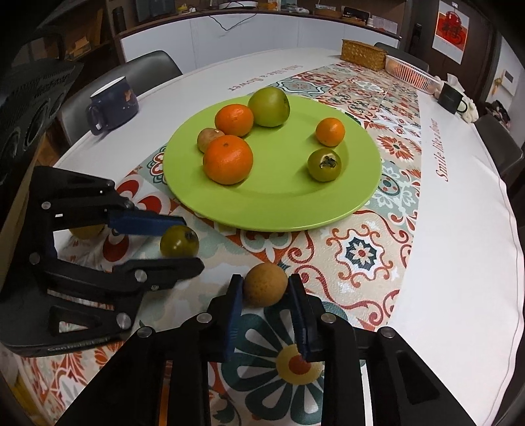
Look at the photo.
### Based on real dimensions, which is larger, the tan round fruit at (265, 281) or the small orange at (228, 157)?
The small orange.

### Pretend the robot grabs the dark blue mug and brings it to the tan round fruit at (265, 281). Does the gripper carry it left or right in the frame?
Right.

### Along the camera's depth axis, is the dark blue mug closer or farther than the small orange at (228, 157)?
Farther.

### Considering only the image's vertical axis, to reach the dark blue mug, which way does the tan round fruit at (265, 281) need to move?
Up.

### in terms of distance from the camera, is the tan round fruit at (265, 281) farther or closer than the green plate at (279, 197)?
Closer.

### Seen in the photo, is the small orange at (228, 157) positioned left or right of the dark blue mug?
Right.

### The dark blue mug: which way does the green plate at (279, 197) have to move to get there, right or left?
Left.

